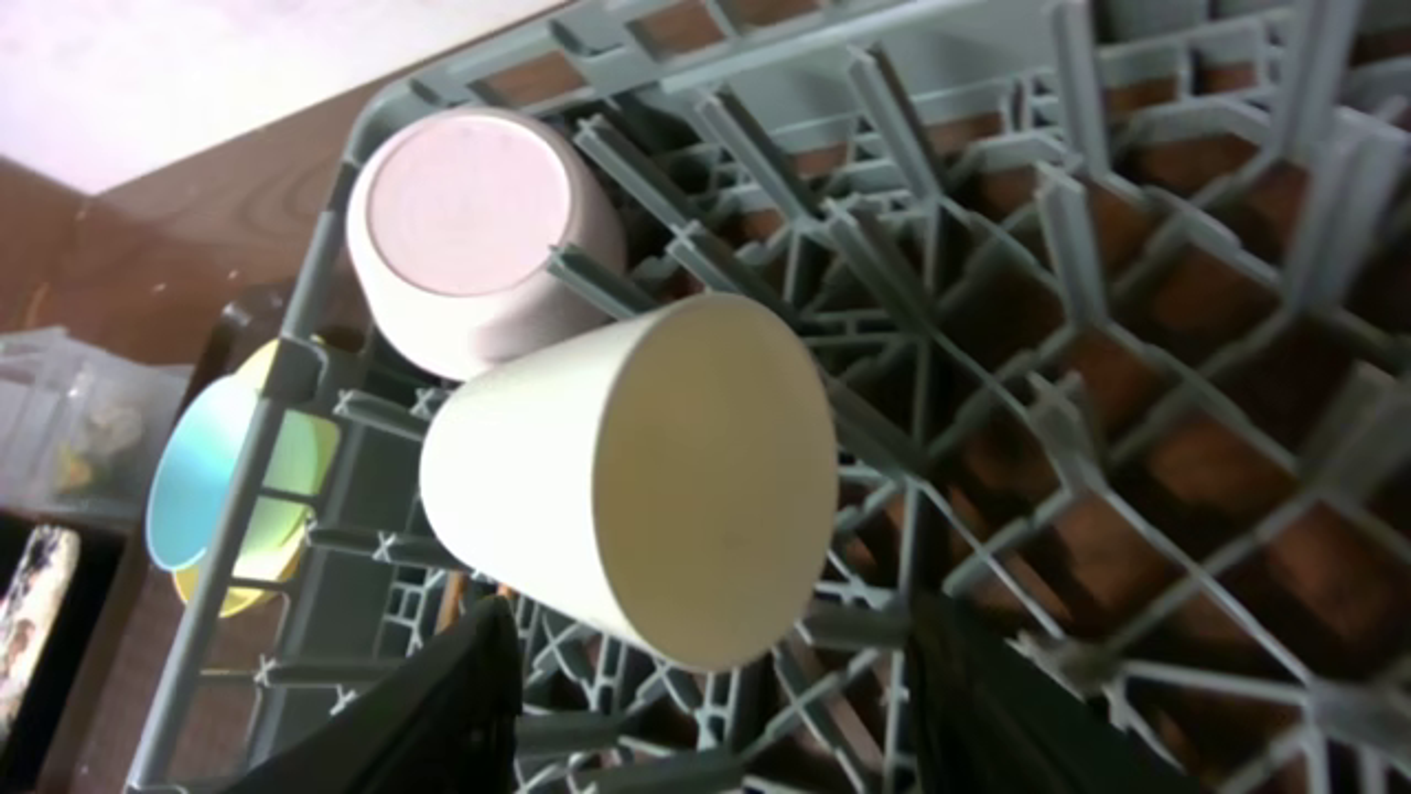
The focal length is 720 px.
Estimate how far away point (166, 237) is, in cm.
76.4
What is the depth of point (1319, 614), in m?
0.176
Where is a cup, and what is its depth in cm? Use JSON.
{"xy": [629, 455], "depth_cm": 12.4}
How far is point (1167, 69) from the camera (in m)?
0.236
